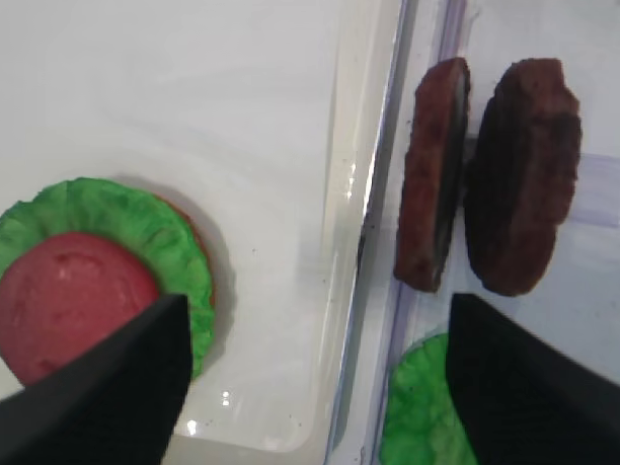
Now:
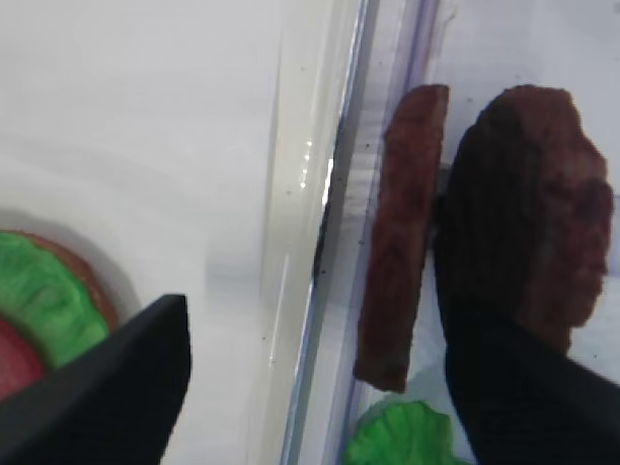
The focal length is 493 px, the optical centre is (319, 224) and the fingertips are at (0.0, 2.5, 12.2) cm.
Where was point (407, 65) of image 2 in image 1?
[440, 55]
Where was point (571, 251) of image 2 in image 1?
[549, 163]
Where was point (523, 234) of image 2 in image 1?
[518, 160]
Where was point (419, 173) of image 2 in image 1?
[439, 114]
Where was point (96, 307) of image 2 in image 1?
[199, 246]
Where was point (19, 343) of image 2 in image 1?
[141, 269]
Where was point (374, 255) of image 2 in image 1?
[407, 175]
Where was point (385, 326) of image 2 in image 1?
[415, 226]
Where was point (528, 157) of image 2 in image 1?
[524, 106]
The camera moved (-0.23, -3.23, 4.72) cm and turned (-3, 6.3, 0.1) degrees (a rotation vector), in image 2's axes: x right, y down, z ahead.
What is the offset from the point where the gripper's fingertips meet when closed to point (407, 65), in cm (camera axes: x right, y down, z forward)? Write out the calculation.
Match in image 1: (440, 55)
Lens distortion: small
With the camera's turn undone = (440, 55) rotated by (3, -6.3, -0.1) degrees = (385, 29)
Parallax in y = 29 − 65 = -36 px
Pixels from centre = 29 − 224 = -195 px
Depth = (focal length × move down − pixels from centre × move ahead) / parallax = (493 × (-3.23) − (-195) × 4.72) / (-36) = (-1592.39 − (-920.4)) / (-36) = -671.99 / (-36) = 18.7 cm
Right of the camera = (x − centre x) × depth / focal length = (407 − 319) × 18.7 / 493 = 3.3 cm
Down from the camera = (y − centre y) × depth / focal length = (65 − 224) × 18.7 / 493 = -6.0 cm
From the fingertips = (right, down, depth) − fingertips = (3.3, -6.0, 18.7) − (0.0, 2.5, 12.2) = (3.3, -8.5, 6.5) cm
If I closed now, would that point be between the fingertips? no
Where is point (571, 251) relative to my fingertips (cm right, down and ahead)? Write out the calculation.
Match in image 1: (549, 163)
Lens distortion: small
With the camera's turn undone = (549, 163) rotated by (3, -6.3, -0.1) degrees = (487, 139)
Parallax in y = 139 − 251 = -112 px
Pixels from centre = 139 − 224 = -85 px
Depth = (focal length × move down − pixels from centre × move ahead) / parallax = (493 × (-3.23) − (-85) × 4.72) / (-112) = (-1592.39 − (-401.2)) / (-112) = -1191.19 / (-112) = 10.6 cm
Right of the camera = (x − centre x) × depth / focal length = (571 − 319) × 10.6 / 493 = 5.4 cm
Down from the camera = (y − centre y) × depth / focal length = (251 − 224) × 10.6 / 493 = 0.6 cm
From the fingertips = (right, down, depth) − fingertips = (5.4, 0.6, 10.6) − (0.0, 2.5, 12.2) = (5.4, -1.9, -1.6) cm
If I closed now, would that point be between the fingertips? no
